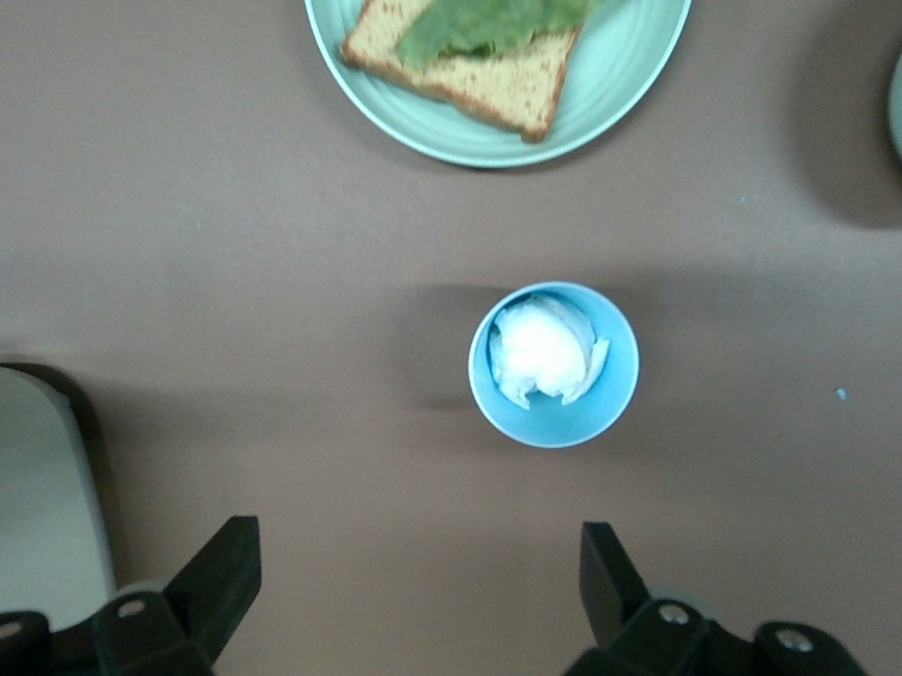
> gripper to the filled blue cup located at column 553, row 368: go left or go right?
Right
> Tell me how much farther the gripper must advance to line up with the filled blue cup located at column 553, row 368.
12.6 cm
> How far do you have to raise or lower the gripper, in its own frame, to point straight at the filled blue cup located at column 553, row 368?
Up 3.9 cm
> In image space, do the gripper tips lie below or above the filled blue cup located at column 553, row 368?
Below
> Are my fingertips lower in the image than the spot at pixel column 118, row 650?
No
